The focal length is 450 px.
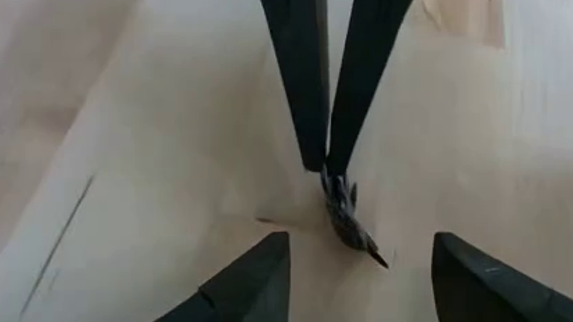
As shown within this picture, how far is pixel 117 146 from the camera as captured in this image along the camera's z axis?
13.1 centimetres

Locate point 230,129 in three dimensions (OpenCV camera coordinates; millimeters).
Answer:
(-16, -9, 137)

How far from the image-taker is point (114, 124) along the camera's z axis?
0.441 feet

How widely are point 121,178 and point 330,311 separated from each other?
0.065m

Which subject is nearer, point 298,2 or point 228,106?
point 298,2

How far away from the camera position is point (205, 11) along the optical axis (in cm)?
16.3

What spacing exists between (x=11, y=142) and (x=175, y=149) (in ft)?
0.139

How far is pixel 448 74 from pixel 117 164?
0.113m

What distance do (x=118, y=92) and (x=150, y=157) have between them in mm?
25

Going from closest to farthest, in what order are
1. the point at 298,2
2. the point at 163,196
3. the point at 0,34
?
the point at 298,2
the point at 163,196
the point at 0,34

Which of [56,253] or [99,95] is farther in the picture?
[99,95]

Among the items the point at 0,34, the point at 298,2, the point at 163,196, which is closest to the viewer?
the point at 298,2

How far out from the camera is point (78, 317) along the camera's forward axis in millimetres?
106

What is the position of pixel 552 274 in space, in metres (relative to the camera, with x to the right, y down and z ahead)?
(0.077, 0.033, 0.122)

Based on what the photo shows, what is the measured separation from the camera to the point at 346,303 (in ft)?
0.370

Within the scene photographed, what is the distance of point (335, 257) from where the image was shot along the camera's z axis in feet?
0.391

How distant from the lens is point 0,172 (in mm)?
123

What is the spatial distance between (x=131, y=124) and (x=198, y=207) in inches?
1.30

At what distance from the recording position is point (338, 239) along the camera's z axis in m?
0.122

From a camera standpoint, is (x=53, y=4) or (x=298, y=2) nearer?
(x=298, y=2)

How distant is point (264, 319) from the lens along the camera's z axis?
0.076m

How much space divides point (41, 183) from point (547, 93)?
167mm

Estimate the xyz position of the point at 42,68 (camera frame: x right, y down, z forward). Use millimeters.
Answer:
(-72, -27, 142)
